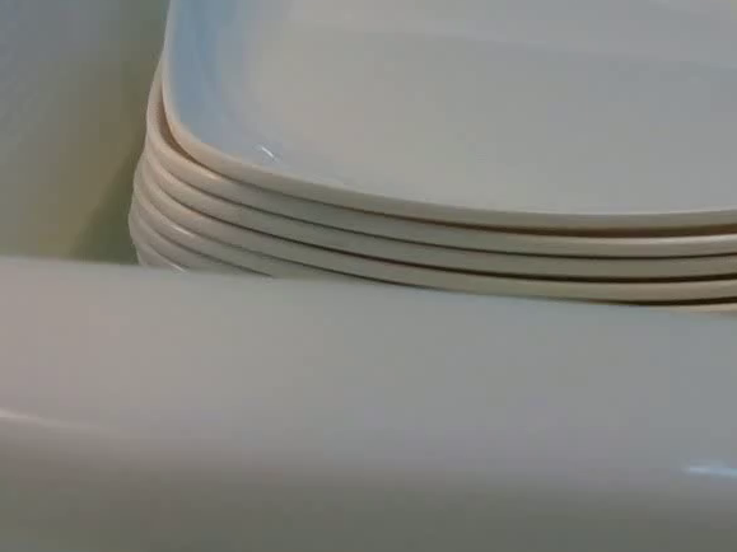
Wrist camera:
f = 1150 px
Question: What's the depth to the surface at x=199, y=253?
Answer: 31.0 cm

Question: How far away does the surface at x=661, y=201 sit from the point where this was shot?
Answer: 30.3 cm

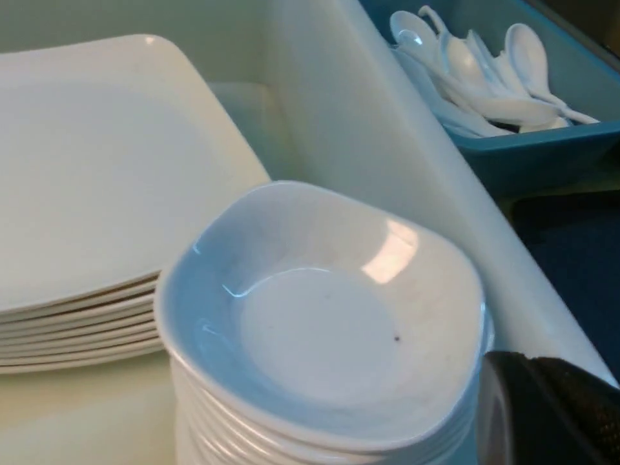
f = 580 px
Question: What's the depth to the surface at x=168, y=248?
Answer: 33.7 cm

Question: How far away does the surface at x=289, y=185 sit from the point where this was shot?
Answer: 27.4 cm

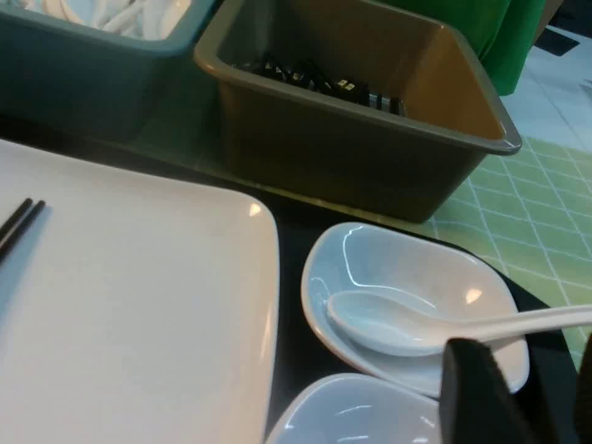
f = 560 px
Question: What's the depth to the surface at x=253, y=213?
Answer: 33.9 cm

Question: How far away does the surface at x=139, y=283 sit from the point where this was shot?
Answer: 30.0 cm

